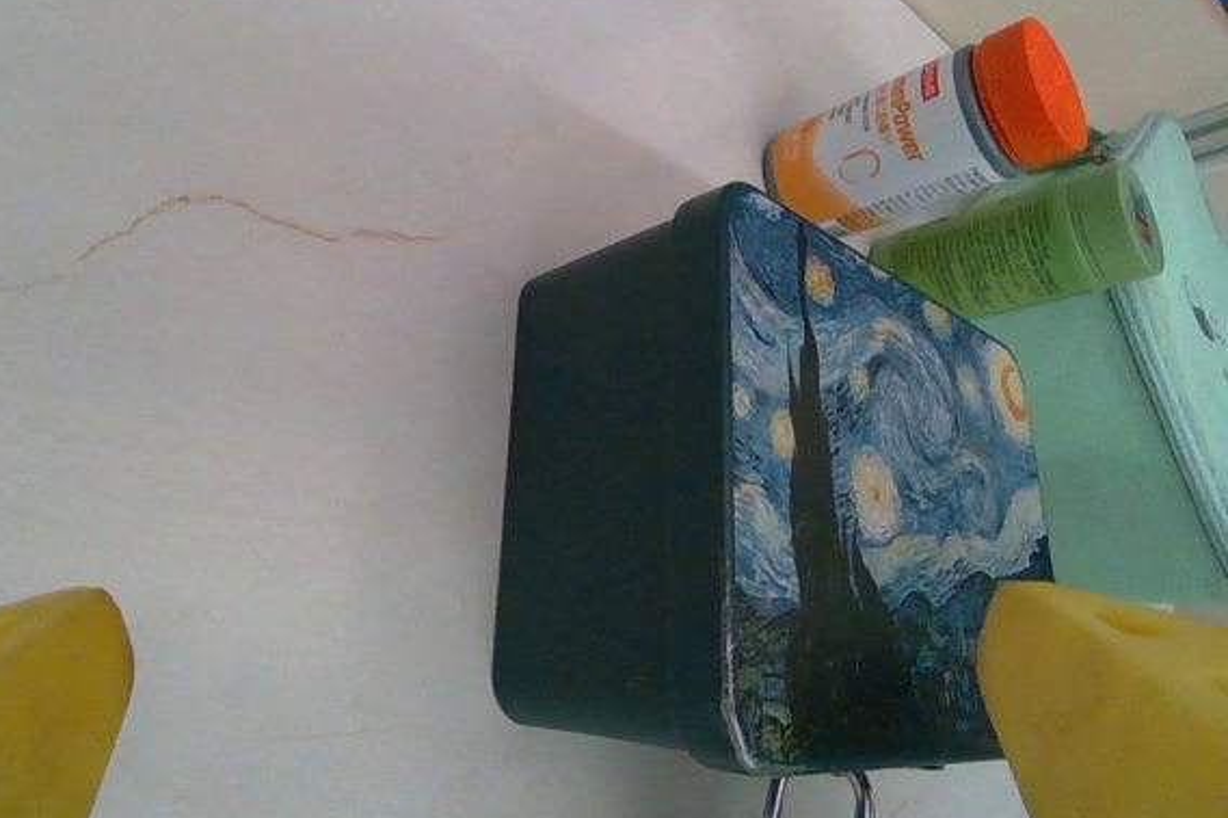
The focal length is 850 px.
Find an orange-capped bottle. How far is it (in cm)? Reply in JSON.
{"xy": [991, 111], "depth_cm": 29.4}
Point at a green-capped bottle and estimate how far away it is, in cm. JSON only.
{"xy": [1077, 234], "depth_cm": 33.7}
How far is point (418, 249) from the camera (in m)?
0.23
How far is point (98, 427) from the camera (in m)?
0.17
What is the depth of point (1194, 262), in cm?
49.8
